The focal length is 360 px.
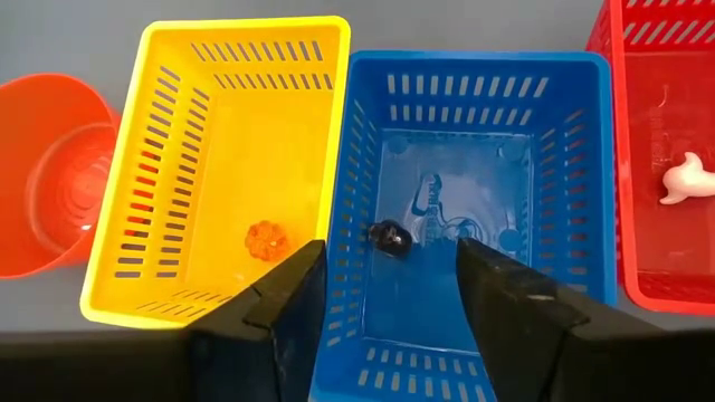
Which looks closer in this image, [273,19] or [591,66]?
[591,66]

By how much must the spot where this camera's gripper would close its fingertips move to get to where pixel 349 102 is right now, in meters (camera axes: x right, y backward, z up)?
(-0.013, -0.059, 0.064)

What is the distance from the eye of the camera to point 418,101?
0.624 ft

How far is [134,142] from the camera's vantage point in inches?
7.30

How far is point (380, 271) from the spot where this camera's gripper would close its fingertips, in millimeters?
95

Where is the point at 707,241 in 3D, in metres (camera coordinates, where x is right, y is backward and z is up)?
(0.174, -0.178, -0.020)

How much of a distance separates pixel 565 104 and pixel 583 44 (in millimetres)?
70

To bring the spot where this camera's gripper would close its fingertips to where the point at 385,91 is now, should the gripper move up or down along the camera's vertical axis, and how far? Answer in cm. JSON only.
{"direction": "up", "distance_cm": 7.5}

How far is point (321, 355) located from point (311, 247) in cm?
6.8

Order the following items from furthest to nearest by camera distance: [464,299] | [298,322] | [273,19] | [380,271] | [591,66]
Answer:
[380,271] > [273,19] > [591,66] > [464,299] > [298,322]

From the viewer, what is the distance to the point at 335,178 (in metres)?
0.158

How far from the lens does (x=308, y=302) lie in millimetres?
82

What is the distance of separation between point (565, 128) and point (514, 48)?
0.074 metres

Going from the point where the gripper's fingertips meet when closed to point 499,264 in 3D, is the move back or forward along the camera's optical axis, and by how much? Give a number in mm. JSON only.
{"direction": "back", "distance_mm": 24}

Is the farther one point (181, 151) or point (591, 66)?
point (181, 151)

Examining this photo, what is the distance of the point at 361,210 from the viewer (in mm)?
190

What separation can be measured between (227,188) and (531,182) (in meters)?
0.179

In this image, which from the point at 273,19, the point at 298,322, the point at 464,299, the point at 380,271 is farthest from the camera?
the point at 380,271

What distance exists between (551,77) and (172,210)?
20.9 cm

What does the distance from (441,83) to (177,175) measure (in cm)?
15.7

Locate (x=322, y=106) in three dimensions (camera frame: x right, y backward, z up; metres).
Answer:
(-0.020, -0.227, 0.059)

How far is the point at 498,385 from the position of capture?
0.272ft

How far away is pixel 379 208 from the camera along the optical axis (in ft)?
0.688

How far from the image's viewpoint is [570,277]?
0.155 metres

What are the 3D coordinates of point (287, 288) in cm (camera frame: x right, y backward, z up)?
(-1.4, -7.4, -1.8)

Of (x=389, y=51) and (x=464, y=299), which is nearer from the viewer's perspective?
(x=464, y=299)

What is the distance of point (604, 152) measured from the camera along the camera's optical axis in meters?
0.142
